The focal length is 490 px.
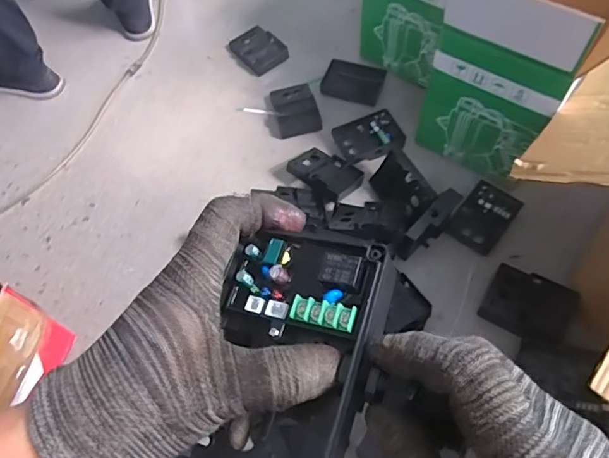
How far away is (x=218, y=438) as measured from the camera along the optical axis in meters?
0.243

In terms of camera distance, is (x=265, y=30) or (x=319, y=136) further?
(x=265, y=30)

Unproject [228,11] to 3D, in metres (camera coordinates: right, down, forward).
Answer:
(-0.178, -0.509, 1.147)

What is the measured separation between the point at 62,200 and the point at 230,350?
851mm

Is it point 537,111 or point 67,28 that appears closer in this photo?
point 537,111

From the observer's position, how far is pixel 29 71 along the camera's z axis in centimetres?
97.9

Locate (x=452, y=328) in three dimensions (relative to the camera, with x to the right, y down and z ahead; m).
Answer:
(0.240, 0.160, 0.793)

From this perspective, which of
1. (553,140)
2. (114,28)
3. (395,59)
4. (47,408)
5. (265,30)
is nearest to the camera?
(47,408)

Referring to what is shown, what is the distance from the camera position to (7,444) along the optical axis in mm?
196

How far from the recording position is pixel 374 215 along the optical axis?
0.832 metres

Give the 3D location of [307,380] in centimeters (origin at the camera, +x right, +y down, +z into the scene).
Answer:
(0.1, 6.7, 21.6)

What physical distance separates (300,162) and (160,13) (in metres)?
0.566

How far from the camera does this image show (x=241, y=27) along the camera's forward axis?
3.663 feet

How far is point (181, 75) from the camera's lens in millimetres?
1072

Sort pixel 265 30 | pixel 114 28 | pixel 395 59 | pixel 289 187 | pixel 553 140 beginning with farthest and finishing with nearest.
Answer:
pixel 114 28
pixel 265 30
pixel 395 59
pixel 289 187
pixel 553 140

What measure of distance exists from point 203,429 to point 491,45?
0.672m

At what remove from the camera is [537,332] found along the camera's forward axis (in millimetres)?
749

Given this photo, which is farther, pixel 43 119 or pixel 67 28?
pixel 67 28

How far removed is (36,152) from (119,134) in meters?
0.171

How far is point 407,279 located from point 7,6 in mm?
873

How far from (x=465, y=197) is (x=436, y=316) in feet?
0.733

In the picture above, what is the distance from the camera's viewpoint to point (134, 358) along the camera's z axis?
0.211 metres

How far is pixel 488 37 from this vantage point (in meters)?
0.685
